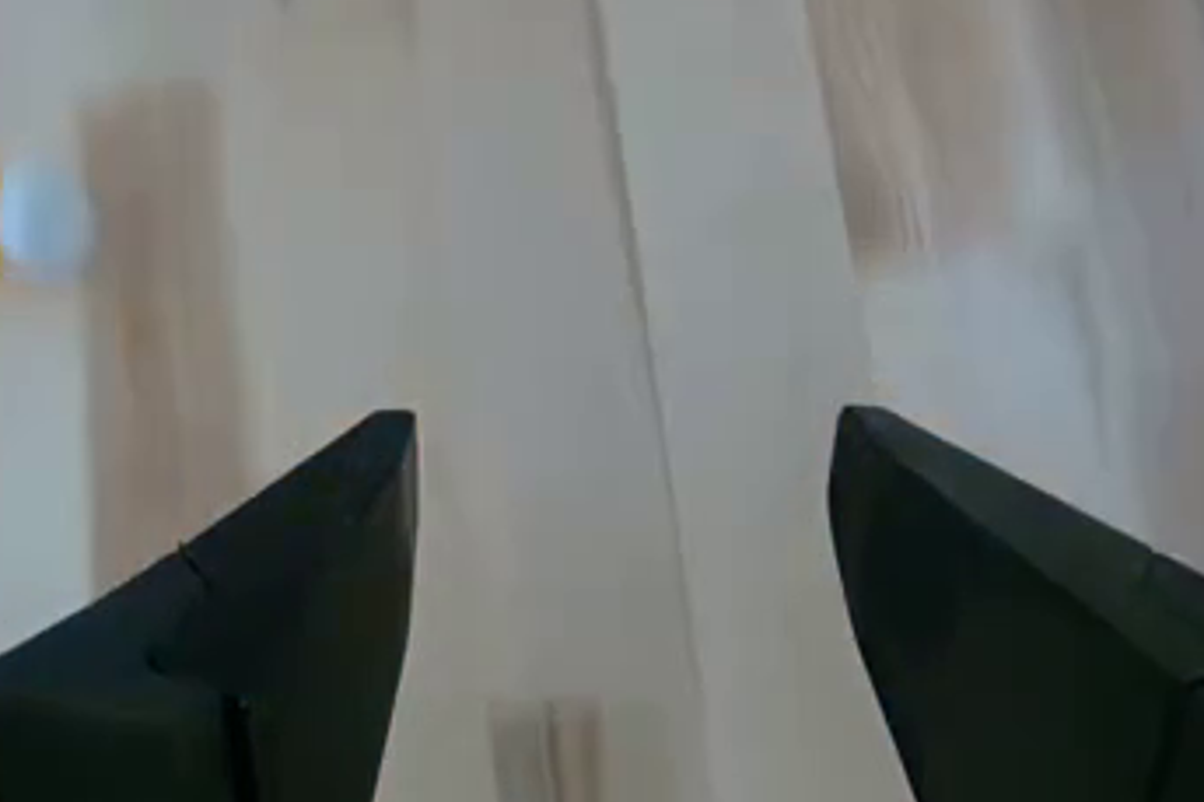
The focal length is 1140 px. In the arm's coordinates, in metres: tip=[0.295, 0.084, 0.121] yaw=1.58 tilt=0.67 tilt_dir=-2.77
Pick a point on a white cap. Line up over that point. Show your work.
White cap: pixel (43, 218)
Going straight down, the gripper lands at: (746, 514)
Offset right in the picture: about -0.154 m
Offset up in the picture: about 0.066 m
Picture right, in the arm's axes = (cos(yaw), sin(yaw)) = (cos(1.58), sin(1.58)) = (-0.009, 1.000)
Picture up, in the arm's axes = (-sin(yaw), cos(yaw)) = (-1.000, -0.009)
Move = offset right * picture right + offset up * picture up = -0.154 * (-0.009, 1.000) + 0.066 * (-1.000, -0.009) = (-0.065, -0.155) m
Goal = tip + move = (0.295, 0.084) + (-0.065, -0.155) = (0.230, -0.071) m
Length of the move = sqrt((-0.065)^2 + (-0.155)^2) = 0.168 m
Lined up before the move (within 0.02 m)? 0.168 >= 0.02, so no
